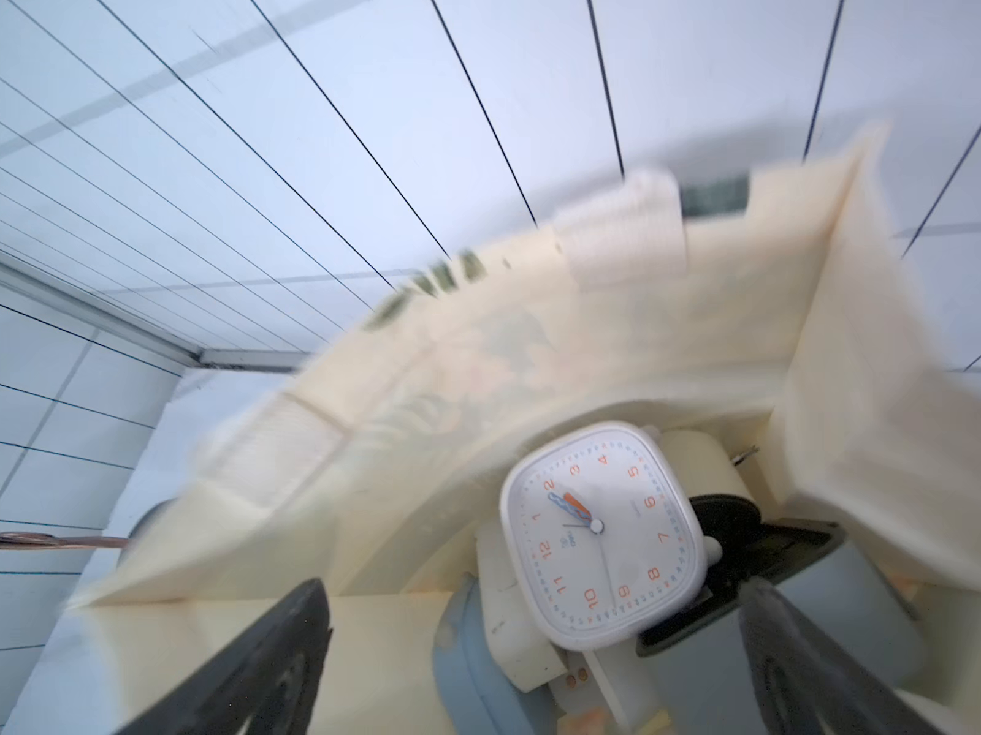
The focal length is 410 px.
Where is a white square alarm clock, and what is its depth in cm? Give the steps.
Position in the image: (605, 535)
Opposite edges: (513, 568), (688, 501)
Size in pixels = √((688 − 513)² + (568 − 501)²) = 187 px
Physical size ≈ 8.3 cm
Distance from the camera = focal length × physical size / size in pixels = 410 × 8.3 / 187 = 18.2 cm
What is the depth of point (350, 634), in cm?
21.0
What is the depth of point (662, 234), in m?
0.140
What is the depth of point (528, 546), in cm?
19.0
